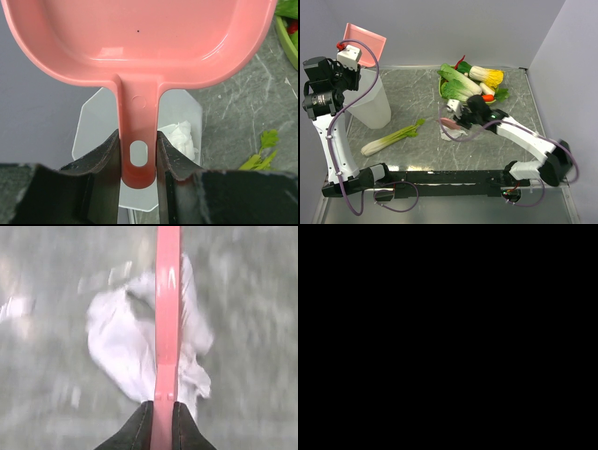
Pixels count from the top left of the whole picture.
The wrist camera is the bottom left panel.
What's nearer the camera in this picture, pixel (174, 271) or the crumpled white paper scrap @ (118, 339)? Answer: pixel (174, 271)
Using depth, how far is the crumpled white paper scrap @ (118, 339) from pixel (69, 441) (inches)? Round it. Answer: 4 in
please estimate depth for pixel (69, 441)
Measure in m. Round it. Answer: 0.29 m
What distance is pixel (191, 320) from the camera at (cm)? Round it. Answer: 29 cm
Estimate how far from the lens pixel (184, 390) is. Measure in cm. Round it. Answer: 29 cm
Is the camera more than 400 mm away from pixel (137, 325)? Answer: no
